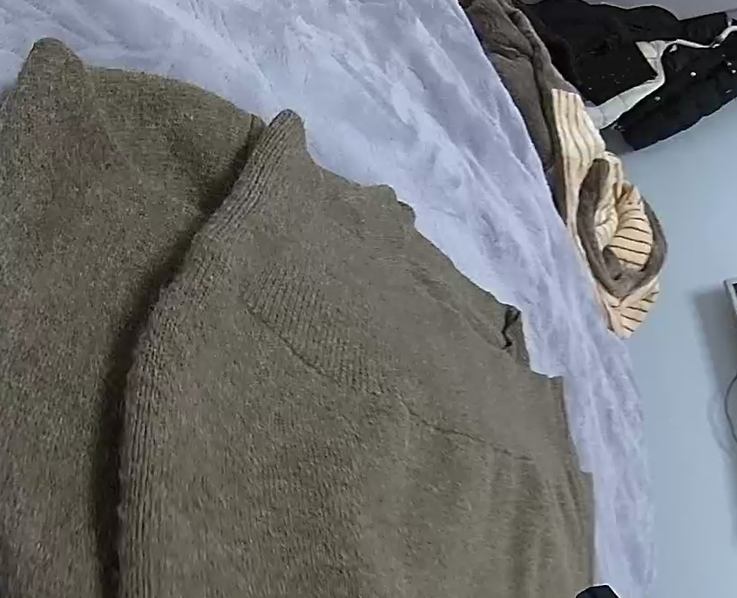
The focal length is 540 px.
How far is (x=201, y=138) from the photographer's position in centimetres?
15.6

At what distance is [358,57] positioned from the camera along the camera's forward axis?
0.987 feet

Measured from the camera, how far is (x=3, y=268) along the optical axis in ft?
0.305

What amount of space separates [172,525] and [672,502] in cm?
153.9

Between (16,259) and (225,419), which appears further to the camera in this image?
(225,419)

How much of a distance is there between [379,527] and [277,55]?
7.71 inches

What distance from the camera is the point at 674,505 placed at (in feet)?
4.077

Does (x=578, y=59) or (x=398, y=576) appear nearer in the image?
(x=398, y=576)

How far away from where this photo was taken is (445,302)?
0.897 feet

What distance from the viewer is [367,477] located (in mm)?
158

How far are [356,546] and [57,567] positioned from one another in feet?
0.282

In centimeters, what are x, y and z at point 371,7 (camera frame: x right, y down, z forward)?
(0.5, -20.6, 33.4)

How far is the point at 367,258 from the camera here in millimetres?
221

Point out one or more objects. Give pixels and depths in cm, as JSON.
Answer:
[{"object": "olive-brown knit sweater", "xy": [268, 447], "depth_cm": 13.5}]

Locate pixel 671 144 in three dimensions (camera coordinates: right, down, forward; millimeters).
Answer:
(1132, -652, 1765)

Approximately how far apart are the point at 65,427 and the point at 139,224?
5.8 centimetres

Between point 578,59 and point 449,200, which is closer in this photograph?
point 449,200

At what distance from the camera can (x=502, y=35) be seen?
62.6 cm
